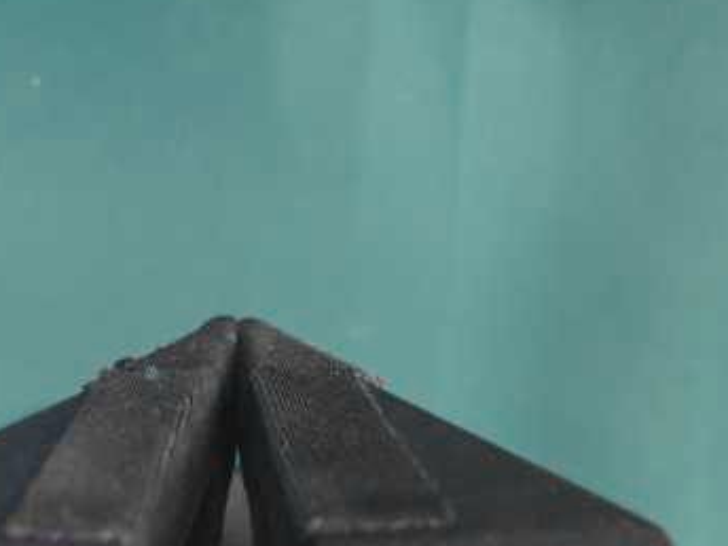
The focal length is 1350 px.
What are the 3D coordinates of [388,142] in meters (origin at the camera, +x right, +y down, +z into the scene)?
(0.008, -0.041, 0.430)

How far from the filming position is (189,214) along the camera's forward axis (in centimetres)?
42.4

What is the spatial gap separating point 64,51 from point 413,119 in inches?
4.39

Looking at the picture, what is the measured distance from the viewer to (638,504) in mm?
458

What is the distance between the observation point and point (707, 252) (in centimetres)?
45.1

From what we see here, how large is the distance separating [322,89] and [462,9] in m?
0.050

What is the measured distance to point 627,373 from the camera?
1.482ft

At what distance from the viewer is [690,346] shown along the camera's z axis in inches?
17.88

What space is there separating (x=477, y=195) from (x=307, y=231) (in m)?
0.055

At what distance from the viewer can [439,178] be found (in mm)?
434

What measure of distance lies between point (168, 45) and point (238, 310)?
0.282 feet

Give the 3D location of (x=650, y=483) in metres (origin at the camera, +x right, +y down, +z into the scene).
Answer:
(0.095, 0.070, 0.457)

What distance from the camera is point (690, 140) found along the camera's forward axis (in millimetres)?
446

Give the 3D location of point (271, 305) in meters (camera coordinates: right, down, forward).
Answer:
(-0.029, 0.010, 0.430)

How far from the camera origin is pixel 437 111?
432 mm

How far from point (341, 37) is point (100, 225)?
0.096 metres

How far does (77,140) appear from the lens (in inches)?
16.35

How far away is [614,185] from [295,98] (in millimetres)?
107
